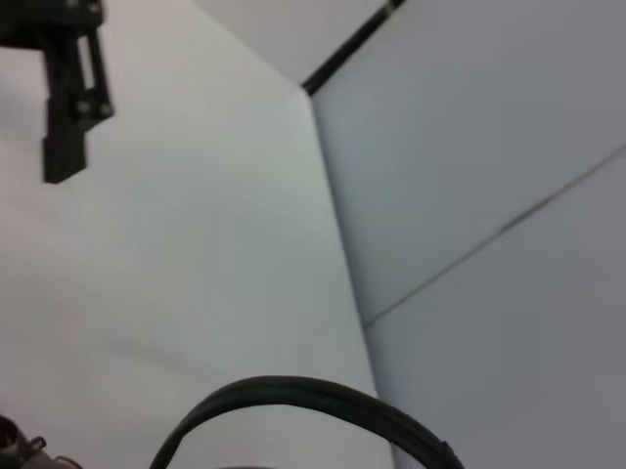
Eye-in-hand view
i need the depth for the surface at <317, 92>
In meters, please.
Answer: The depth is 0.850 meters.
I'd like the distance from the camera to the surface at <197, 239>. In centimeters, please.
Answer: It's 46.2 centimeters away.
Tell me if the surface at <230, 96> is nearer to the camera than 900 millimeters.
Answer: Yes
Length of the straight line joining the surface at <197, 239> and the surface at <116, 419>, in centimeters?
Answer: Roughly 17.0 centimeters.
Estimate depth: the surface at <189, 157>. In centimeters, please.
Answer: About 52.1 centimeters from the camera.
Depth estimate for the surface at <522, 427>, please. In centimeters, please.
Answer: Somewhere near 42.4 centimeters.
